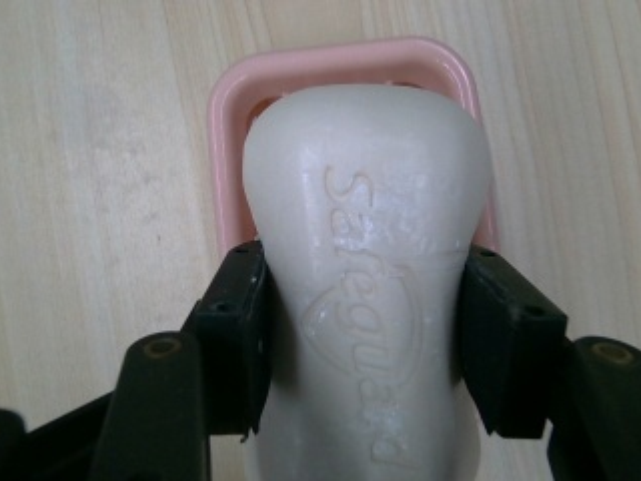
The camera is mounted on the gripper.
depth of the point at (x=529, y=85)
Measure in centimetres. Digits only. 16.7
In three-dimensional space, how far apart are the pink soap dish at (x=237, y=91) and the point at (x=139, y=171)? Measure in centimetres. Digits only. 5.9
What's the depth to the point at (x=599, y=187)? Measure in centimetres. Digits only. 16.6
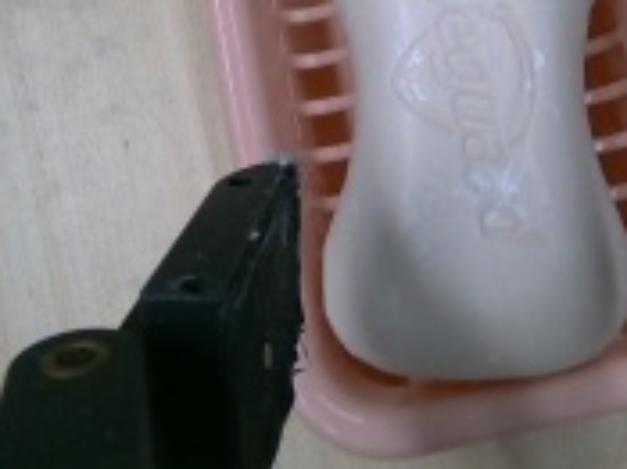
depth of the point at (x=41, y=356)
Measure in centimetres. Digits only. 7.1
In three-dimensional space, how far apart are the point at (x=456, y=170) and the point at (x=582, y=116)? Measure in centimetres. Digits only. 2.3
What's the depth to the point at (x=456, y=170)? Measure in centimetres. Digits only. 11.6
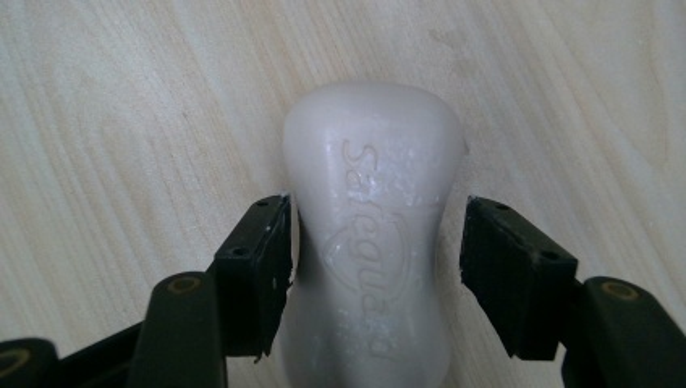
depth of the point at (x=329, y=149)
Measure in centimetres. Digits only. 7.6
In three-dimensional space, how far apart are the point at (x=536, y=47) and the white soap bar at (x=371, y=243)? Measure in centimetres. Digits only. 9.6
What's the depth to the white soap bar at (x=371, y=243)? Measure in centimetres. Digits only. 7.6
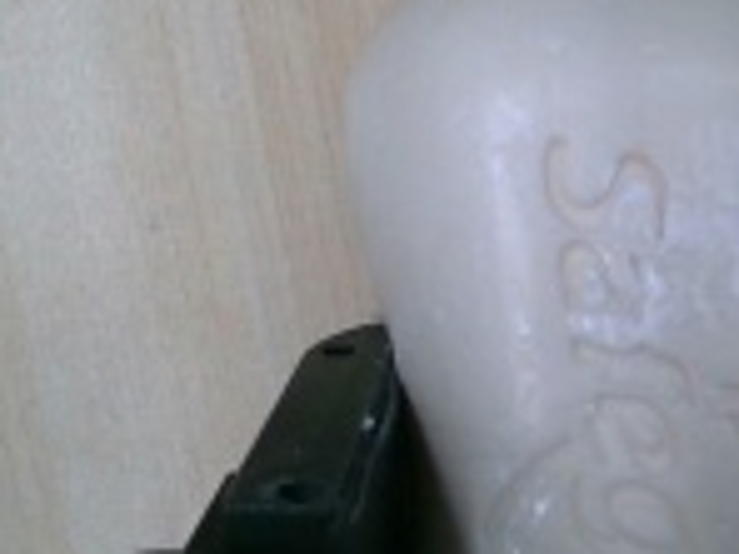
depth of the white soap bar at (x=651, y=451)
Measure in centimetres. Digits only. 6.5
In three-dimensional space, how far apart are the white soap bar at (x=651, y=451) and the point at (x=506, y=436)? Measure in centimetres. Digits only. 0.9
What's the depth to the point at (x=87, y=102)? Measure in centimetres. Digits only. 17.1
